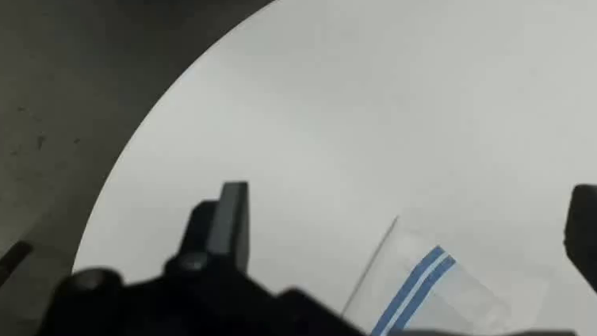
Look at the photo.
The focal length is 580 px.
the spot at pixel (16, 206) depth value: 144.5 centimeters.
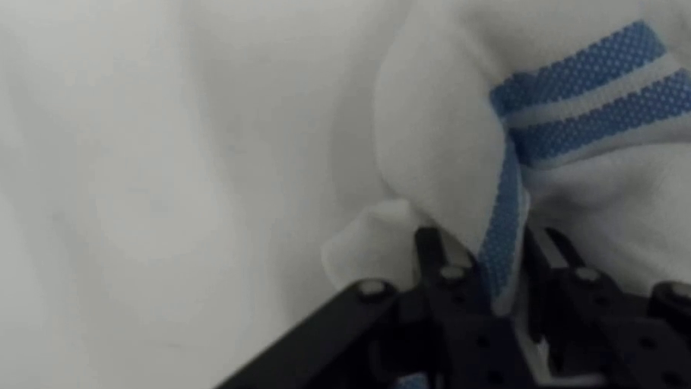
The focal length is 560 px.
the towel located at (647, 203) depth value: 15.0 centimeters.
